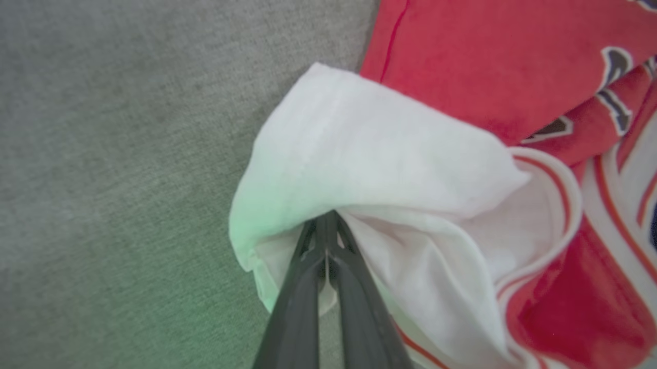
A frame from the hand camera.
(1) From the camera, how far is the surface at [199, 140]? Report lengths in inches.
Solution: Around 4.2 in.
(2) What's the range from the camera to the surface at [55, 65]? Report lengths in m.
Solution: Around 0.096 m.
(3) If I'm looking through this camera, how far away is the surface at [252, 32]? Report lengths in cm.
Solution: 10.9 cm or so.
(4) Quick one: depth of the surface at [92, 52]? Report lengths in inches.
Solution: It's 3.9 in away.
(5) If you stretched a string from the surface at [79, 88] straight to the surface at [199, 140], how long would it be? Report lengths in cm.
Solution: The distance is about 5.2 cm.
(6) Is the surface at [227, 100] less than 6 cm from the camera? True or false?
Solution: False
